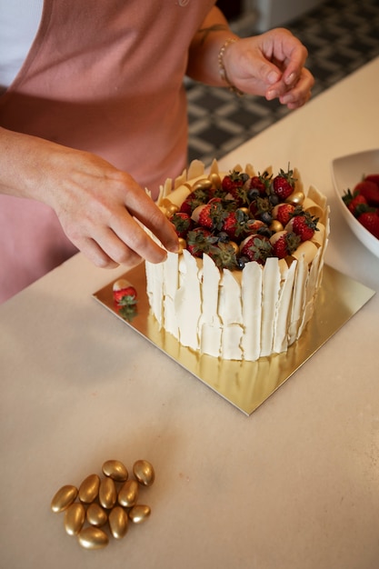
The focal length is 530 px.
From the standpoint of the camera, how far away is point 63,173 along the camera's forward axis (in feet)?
2.14

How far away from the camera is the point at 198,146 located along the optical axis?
2.64 meters

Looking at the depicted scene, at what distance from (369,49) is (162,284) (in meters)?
3.26

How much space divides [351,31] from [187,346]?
352 centimetres

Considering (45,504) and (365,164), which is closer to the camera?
(45,504)

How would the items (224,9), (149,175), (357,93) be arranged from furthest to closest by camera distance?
1. (224,9)
2. (357,93)
3. (149,175)

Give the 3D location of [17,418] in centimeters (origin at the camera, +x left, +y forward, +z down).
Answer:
(24, 74, 19)

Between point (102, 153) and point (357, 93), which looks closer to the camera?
point (102, 153)

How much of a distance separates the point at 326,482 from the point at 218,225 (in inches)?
14.7

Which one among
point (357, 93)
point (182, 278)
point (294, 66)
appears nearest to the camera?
point (182, 278)

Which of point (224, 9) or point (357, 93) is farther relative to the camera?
point (224, 9)

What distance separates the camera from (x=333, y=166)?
1.07 meters

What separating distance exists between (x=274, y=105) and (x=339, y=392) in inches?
95.3

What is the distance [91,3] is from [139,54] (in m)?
0.14

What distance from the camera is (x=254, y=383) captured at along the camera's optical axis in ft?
2.56

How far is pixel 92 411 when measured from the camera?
0.75 m

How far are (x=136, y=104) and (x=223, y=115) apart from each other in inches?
76.7

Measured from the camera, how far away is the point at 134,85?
0.99 m

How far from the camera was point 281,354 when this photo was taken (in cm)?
83

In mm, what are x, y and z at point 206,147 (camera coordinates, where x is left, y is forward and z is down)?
(-86, 2633, -682)

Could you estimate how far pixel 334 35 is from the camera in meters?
3.56

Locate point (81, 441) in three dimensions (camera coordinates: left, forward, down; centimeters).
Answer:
(15, 72, 21)

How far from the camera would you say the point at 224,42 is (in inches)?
43.9
